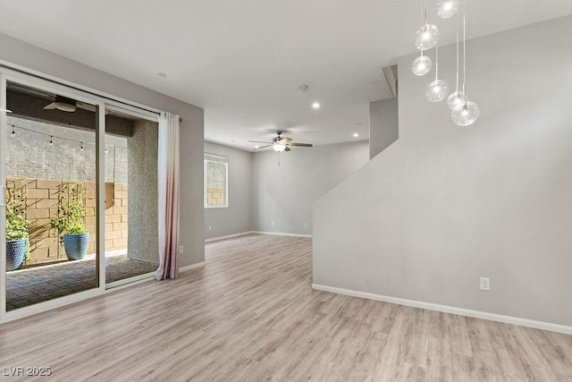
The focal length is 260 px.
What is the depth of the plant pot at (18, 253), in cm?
286.3
